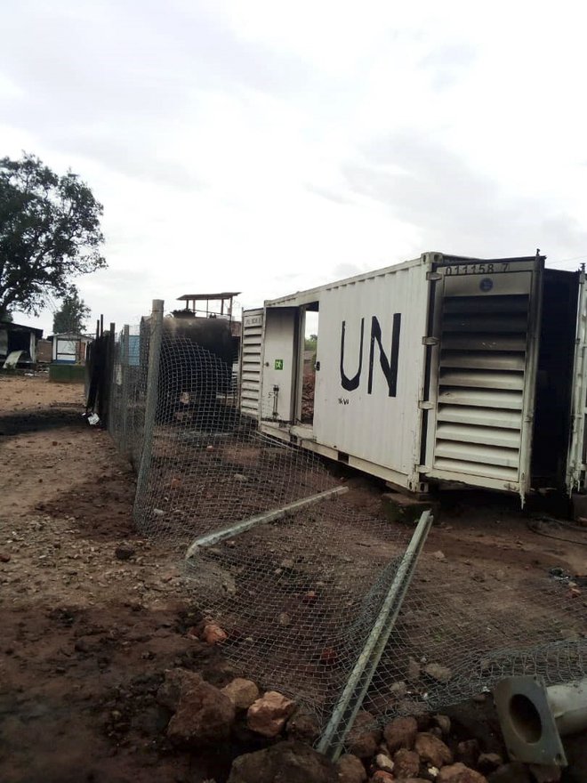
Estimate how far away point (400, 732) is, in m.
2.709
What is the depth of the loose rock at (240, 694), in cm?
290.2
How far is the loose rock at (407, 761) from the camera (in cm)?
254.3
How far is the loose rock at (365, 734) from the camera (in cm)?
270.9
